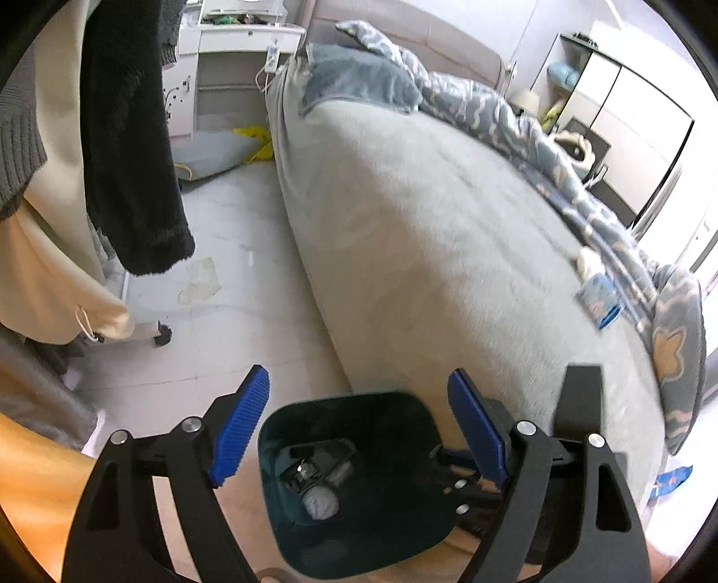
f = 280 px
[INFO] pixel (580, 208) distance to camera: 0.539 metres.
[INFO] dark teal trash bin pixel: (359, 529)
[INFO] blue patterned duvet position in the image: (530, 134)
